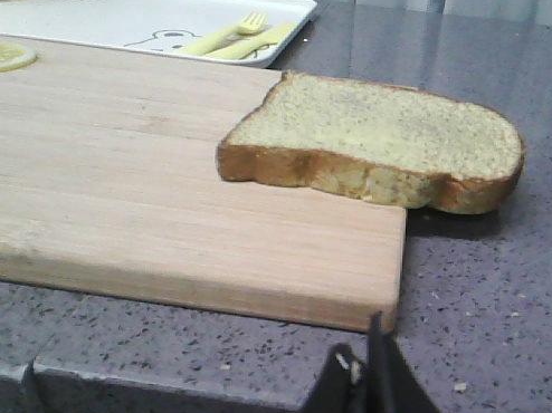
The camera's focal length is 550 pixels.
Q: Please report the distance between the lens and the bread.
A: ~27.3 cm.
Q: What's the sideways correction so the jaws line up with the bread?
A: 0.8 cm right.
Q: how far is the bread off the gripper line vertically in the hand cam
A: 1.7 cm up.
